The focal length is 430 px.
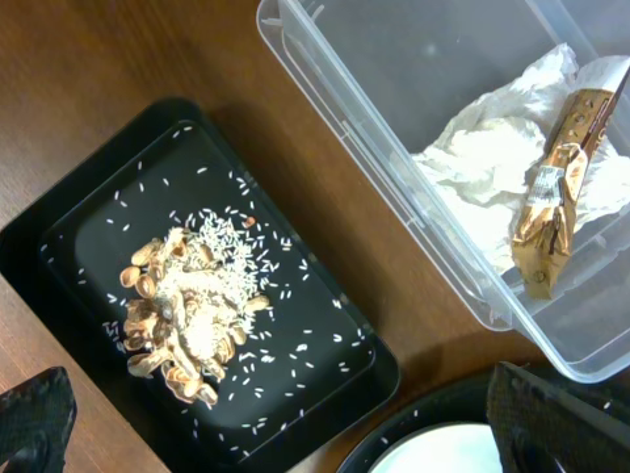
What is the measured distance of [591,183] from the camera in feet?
1.085

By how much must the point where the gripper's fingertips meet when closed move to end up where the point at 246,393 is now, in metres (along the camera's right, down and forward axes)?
(-0.049, 0.095, 0.252)

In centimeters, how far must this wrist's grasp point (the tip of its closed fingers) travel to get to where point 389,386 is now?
24.7

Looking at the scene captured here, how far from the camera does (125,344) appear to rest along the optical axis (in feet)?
1.083

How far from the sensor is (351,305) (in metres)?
0.345

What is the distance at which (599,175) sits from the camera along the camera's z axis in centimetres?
33.0

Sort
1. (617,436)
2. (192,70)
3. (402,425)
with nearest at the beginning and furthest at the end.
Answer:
(617,436)
(192,70)
(402,425)

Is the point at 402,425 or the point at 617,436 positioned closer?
the point at 617,436

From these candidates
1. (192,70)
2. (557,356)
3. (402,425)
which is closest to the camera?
(557,356)

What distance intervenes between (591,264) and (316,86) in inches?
10.24

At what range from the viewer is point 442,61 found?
0.332 m

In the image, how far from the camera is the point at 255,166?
1.092 feet

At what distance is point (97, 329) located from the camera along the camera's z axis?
0.331 metres

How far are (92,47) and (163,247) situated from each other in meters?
0.162

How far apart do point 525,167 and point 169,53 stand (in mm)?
278

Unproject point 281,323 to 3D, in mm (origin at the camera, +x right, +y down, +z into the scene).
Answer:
(-28, 71, 344)

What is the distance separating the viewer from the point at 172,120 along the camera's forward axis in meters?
0.318

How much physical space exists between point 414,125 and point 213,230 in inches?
6.92

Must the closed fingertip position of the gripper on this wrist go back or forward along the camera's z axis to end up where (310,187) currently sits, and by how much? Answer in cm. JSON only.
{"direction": "forward", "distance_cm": 24.3}

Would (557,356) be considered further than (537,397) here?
Yes

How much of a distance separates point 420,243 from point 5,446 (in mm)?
312

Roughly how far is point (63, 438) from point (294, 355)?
26.8 centimetres

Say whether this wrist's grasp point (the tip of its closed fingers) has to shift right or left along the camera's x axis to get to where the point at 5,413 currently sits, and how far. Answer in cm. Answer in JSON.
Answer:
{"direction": "left", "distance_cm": 4.5}

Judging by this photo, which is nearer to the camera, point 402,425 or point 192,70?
point 192,70

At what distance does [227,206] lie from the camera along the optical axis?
33.2 centimetres

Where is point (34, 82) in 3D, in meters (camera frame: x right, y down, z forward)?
(-0.215, -0.119, 0.311)

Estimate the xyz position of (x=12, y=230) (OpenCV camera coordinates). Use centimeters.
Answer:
(-21.8, -0.4, 28.9)
